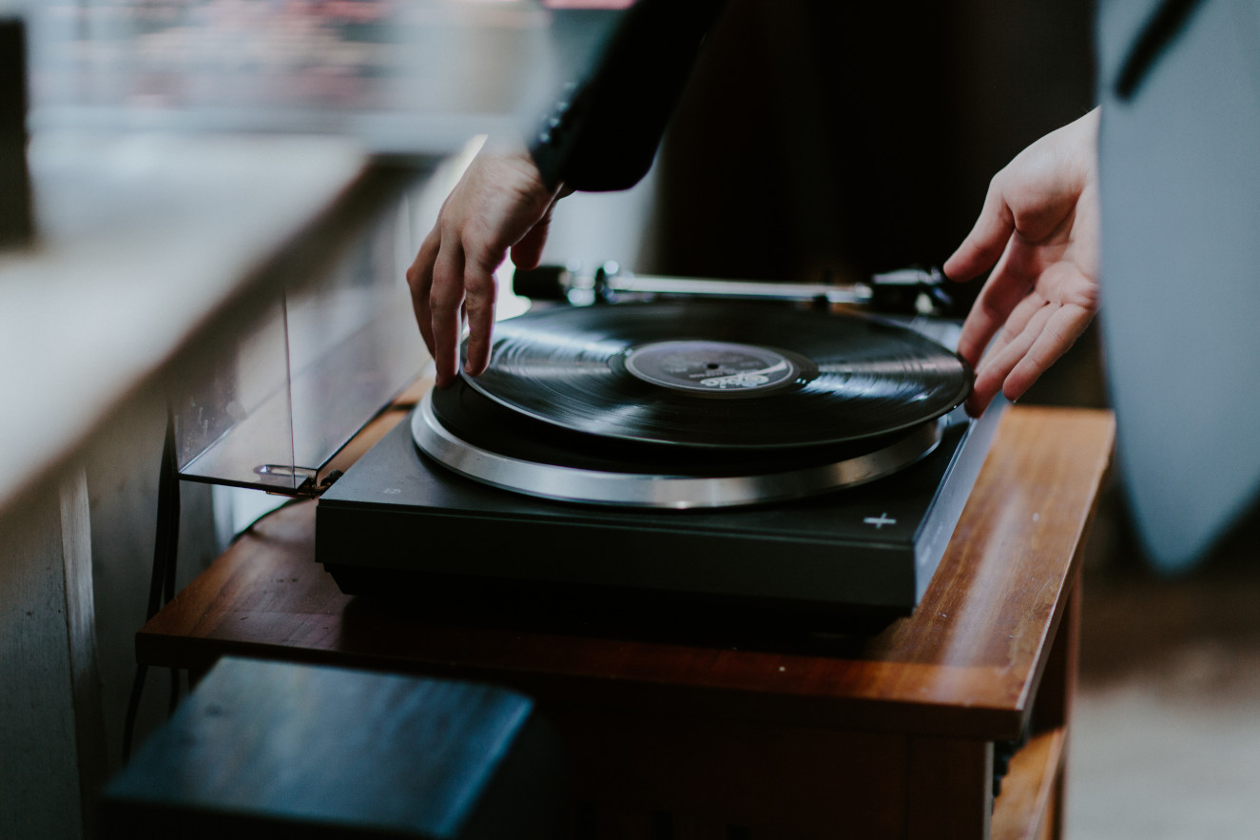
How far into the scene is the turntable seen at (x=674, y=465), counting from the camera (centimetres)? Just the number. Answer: 94.7
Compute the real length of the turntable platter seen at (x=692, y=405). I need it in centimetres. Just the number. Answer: 32.4
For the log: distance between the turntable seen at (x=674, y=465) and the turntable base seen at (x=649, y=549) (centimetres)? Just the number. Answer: 6.2
